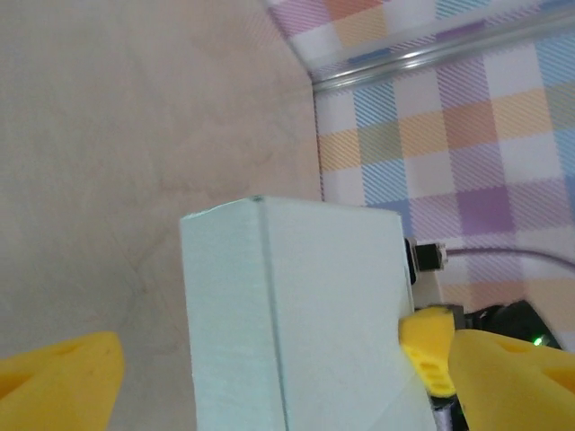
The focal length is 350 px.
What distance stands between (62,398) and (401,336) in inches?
6.91

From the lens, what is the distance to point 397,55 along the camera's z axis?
74.1 centimetres

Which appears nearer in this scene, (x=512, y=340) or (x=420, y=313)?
(x=512, y=340)

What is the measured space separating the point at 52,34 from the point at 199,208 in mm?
162

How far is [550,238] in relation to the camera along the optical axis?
0.62 meters

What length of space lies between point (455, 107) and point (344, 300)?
700 mm

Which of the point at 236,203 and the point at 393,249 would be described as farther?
the point at 393,249

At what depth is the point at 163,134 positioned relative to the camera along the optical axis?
0.931 feet

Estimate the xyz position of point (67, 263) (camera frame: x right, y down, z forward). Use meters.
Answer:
(-0.119, 0.026, 0.194)

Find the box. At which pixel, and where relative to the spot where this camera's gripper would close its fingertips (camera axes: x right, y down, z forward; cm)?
(296,314), offset (0.4, -0.1, 3.2)

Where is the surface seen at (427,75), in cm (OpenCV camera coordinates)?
(30.9, -30.1, 74.7)

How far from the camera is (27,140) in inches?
7.17

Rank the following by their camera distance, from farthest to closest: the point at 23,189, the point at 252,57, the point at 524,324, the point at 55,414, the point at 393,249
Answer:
the point at 252,57 > the point at 524,324 > the point at 393,249 > the point at 23,189 > the point at 55,414

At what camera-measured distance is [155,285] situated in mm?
254

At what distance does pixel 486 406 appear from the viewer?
7.8 cm

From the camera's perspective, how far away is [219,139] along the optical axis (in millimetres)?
367

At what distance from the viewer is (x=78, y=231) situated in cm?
20.3

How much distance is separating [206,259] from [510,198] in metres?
0.69
